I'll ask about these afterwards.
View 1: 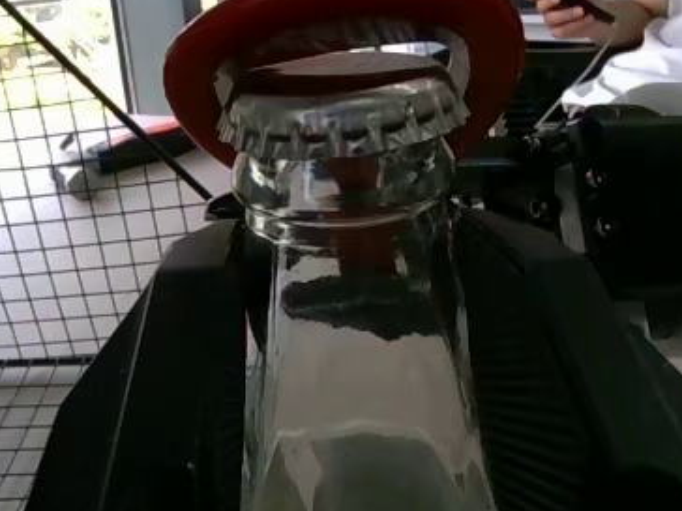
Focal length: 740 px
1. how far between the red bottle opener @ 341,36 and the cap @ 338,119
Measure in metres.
0.010 m
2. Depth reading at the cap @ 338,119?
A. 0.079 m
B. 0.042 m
A.
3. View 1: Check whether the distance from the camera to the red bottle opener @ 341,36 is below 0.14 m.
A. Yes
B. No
A.
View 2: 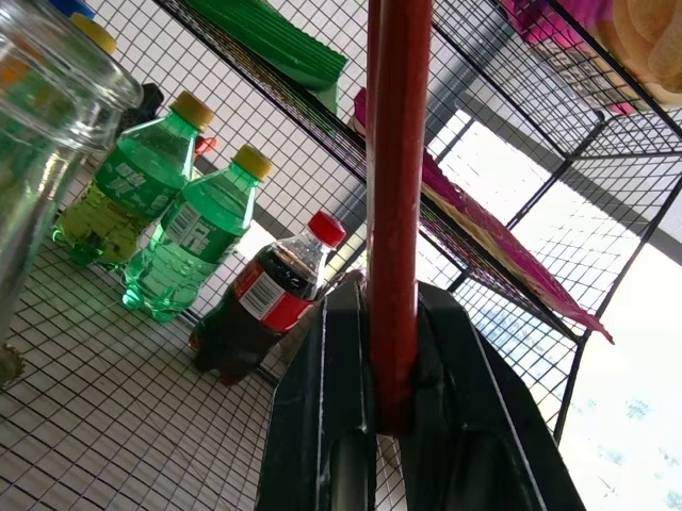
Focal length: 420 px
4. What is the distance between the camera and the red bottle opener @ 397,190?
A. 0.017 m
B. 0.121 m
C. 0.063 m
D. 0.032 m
C.
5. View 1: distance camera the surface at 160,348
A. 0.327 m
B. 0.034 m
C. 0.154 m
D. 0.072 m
D.
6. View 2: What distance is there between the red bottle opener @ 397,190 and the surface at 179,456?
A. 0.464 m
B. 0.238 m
B.
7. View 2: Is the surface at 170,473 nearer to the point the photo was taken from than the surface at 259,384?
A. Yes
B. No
A.
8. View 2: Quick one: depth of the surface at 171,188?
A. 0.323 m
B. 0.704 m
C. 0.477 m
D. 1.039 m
A.
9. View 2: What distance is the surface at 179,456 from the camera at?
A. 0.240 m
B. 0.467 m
A.
